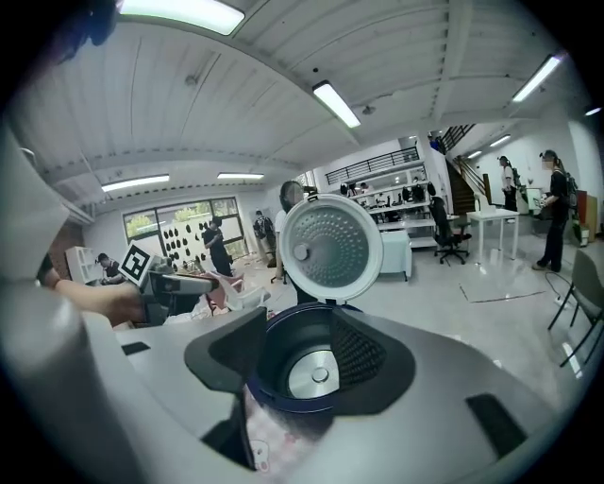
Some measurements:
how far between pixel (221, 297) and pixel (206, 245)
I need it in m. 1.42 m.
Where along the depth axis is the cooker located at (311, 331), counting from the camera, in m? 0.34 m.
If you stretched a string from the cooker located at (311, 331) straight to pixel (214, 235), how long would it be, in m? 2.96 m.
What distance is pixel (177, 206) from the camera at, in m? 3.37 m.
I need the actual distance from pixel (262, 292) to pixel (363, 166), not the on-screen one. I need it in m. 4.50 m.
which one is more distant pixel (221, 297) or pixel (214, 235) Pixel (214, 235).
